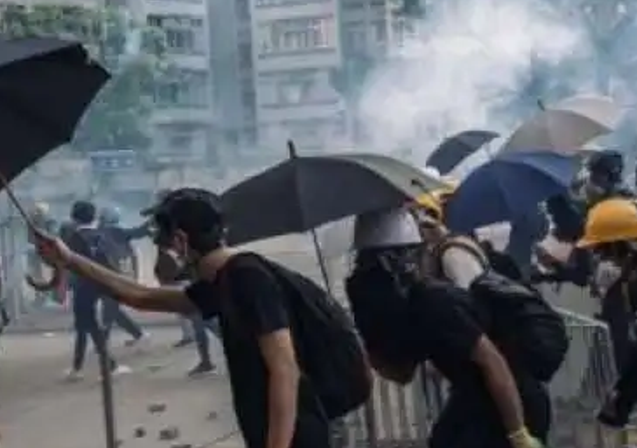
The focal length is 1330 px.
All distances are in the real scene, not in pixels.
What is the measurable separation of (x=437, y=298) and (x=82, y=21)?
124 ft

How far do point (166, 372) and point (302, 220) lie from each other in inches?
312

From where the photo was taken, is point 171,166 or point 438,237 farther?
point 171,166

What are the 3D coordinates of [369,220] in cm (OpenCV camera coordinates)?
(17, -1, 458)

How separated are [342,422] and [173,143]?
134 feet

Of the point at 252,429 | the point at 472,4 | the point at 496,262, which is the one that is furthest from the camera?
the point at 472,4

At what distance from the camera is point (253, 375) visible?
148 inches

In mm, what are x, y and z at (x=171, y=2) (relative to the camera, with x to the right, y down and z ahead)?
(-5488, -8300, 49724)

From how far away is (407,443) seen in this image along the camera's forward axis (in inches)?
297

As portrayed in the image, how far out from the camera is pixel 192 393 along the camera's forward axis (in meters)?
11.1

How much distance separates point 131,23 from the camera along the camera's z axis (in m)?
45.0

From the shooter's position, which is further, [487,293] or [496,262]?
[496,262]

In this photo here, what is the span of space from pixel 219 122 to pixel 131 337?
116 feet

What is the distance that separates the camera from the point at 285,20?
5086 cm

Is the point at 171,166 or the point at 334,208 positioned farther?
the point at 171,166

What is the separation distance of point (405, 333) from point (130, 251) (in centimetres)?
1158

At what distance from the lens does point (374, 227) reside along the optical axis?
4.55 metres

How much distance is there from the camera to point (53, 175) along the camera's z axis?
1571 inches

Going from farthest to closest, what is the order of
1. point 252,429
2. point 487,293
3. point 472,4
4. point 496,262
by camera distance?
point 472,4
point 496,262
point 487,293
point 252,429

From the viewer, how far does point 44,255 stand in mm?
4192

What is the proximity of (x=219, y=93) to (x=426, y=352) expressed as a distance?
1862 inches

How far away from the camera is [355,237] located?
4.63m

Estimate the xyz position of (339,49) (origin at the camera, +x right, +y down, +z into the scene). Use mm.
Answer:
(792, -6589, 50113)
